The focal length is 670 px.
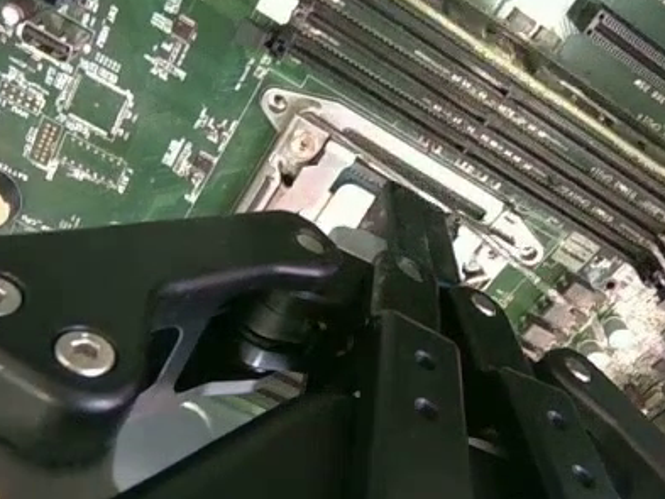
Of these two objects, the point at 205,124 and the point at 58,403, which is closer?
the point at 58,403

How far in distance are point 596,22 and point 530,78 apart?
2.4 centimetres

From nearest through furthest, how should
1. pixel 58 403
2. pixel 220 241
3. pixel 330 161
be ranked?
pixel 58 403 → pixel 220 241 → pixel 330 161

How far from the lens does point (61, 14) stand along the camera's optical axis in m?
0.190

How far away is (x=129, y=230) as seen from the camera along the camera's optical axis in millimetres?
93

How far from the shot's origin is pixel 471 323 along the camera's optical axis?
0.381 feet

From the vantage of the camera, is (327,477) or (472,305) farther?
(472,305)

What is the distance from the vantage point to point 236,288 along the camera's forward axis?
98 mm

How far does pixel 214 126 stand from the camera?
206 millimetres

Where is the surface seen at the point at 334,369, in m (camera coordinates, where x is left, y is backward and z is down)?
(0.000, -0.107, 0.019)

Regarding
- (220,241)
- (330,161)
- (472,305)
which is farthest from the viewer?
(330,161)

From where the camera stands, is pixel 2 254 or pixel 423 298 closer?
pixel 2 254

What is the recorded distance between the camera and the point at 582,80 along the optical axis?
190 mm

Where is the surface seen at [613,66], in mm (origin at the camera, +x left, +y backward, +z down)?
(-80, -187, -52)

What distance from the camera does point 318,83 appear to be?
197 mm

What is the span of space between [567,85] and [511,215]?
0.043m

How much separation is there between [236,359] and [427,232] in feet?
0.182

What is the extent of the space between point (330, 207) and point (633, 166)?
93 mm

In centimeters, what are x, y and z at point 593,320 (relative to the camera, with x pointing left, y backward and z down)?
(-9.3, -23.5, 2.5)

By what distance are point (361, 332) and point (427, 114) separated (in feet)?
0.355

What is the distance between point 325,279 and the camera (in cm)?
11.0

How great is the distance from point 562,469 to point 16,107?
19.2 centimetres

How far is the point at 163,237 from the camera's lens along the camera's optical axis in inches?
3.76
